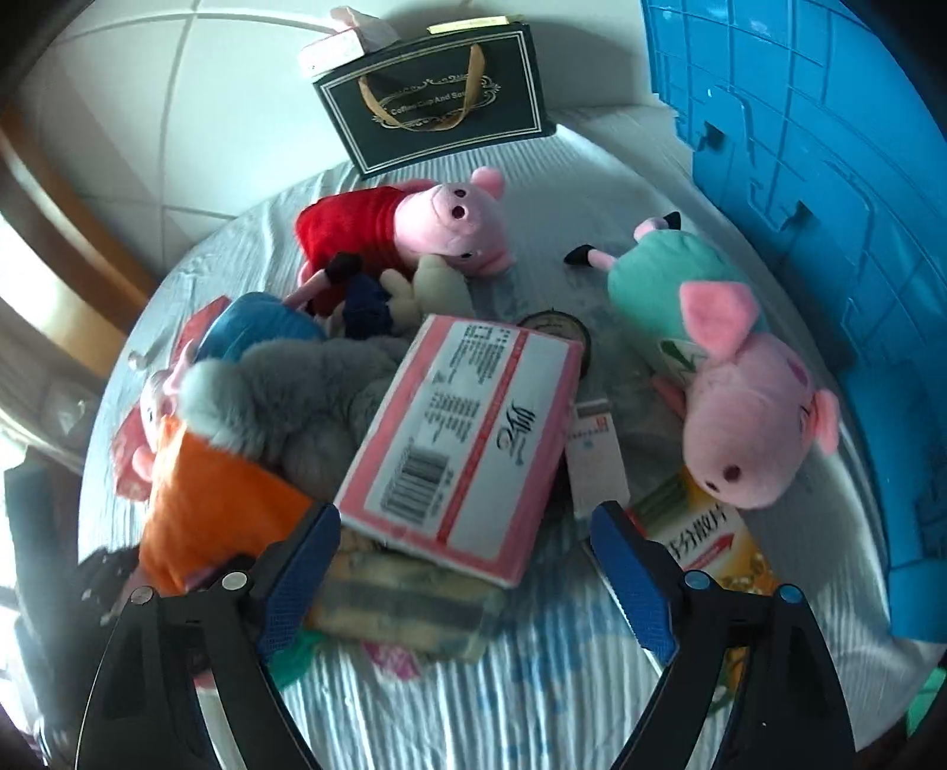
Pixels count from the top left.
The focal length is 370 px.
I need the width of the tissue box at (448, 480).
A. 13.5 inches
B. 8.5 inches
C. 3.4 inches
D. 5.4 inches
C. 3.4 inches
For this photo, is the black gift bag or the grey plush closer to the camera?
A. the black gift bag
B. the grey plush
B. the grey plush
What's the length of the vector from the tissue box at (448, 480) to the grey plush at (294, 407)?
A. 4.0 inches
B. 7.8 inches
A. 4.0 inches
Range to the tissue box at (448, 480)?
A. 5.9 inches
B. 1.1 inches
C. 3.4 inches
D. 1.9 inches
A. 5.9 inches
